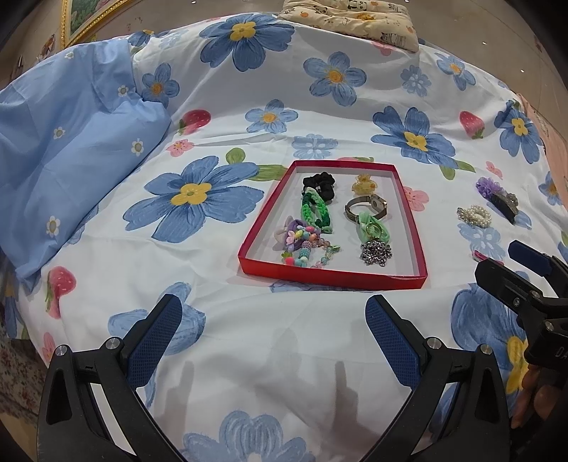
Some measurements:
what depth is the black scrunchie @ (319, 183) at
38.0 cm
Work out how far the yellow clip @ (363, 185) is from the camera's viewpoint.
35.1 cm
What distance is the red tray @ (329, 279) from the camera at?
21.9 cm
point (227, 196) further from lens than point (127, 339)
yep
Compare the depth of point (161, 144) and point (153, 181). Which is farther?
point (161, 144)
